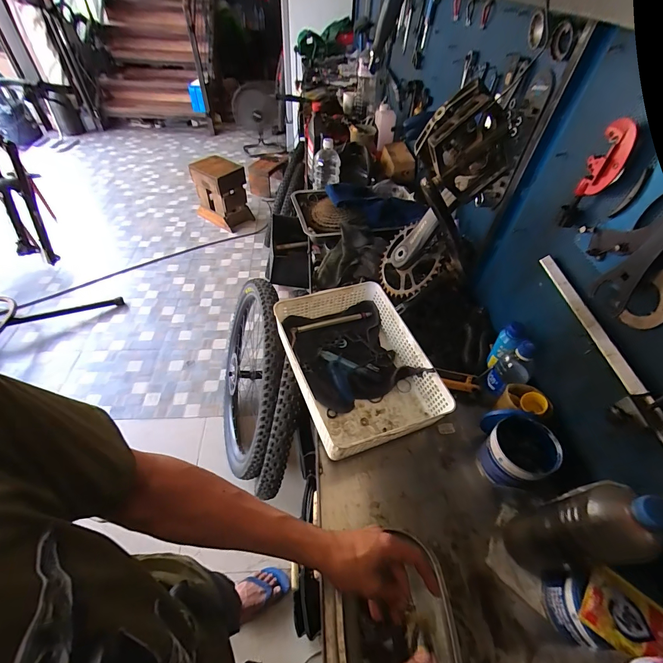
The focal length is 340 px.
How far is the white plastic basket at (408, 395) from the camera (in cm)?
68.8
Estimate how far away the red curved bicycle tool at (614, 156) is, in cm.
47.0
